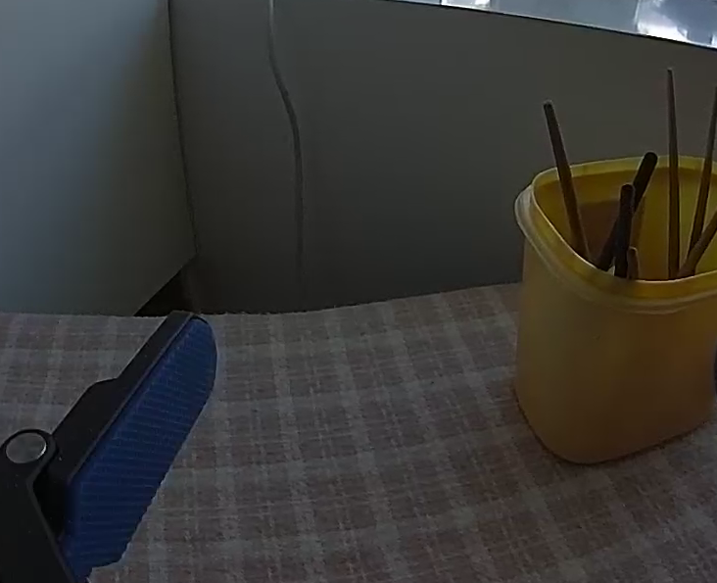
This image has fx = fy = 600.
camera proximity pixel (x=666, y=216) vs pixel (x=279, y=294) - pixel (x=666, y=216)
3D dist pixel (x=337, y=450) to pixel (x=716, y=275) - 21.5 centimetres
depth reading for pixel (x=2, y=407) - 33.5 centimetres
pixel (x=716, y=275) z distance from camera - 22.3 centimetres
farther from camera (pixel (x=306, y=146) vs pixel (x=337, y=450)) - pixel (x=306, y=146)
pixel (x=534, y=327) depth value - 29.9 centimetres
